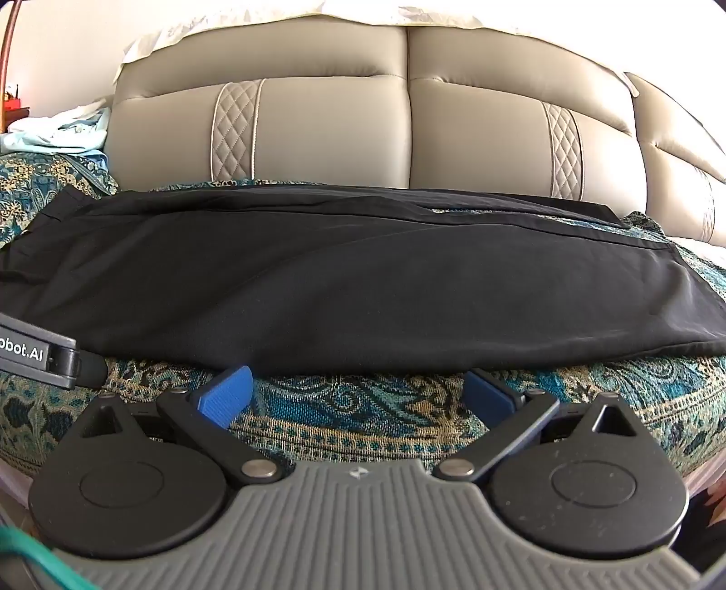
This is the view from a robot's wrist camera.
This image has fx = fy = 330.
[request] From where the camera is, is the point at (385, 373) the more distant one compared to the point at (306, 436)?
[reply] Yes
[request] Camera-to-point at (375, 328) range? Tell me briefly.
[reply] 18.0 centimeters, roughly.
[request] Say the depth of the point at (262, 479). Tell me briefly.
[reply] Maybe 5.4 centimeters.
[request] Find the depth of the point at (245, 355). Tell me briefly.
[reply] Roughly 16.2 centimeters.
[request] distance between the point at (375, 328) and the point at (262, 479)? Tell me briefly.
[reply] The distance is about 13.0 centimeters.
[request] Which has the larger distance to the camera, the point at (441, 171) or the point at (237, 528)? Tell me briefly.
[reply] The farther one is the point at (441, 171).
[request] The point at (385, 373) is how far from the point at (237, 528)? Tell me briefly.
[reply] Somewhere around 12.4 centimeters.
